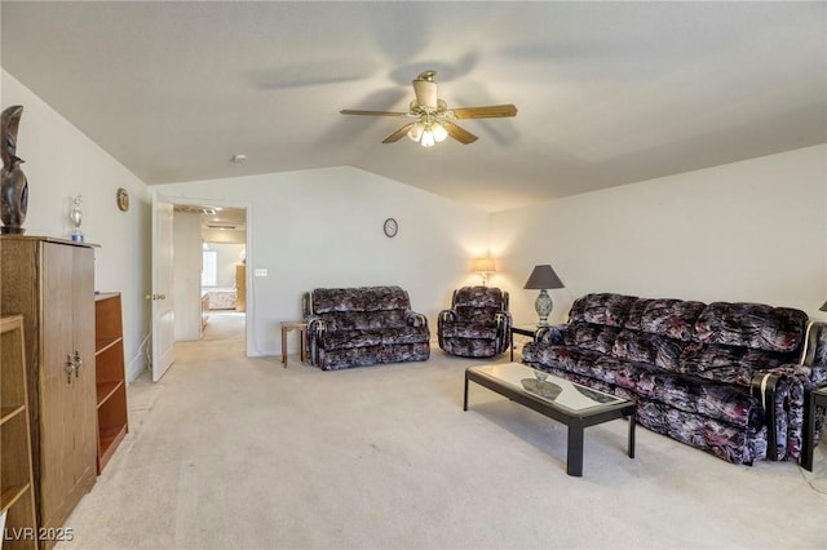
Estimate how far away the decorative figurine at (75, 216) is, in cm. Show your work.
Edges: (75, 196), (77, 242)
Physical size ≈ 31.6 cm
Size in the image = √((77 − 75)² + (242 − 196)²) = 46 px
Focal length ≈ 390 px
Depth = focal length × physical size / size in the image = 390 × 31.6 / 46 = 267.9 cm
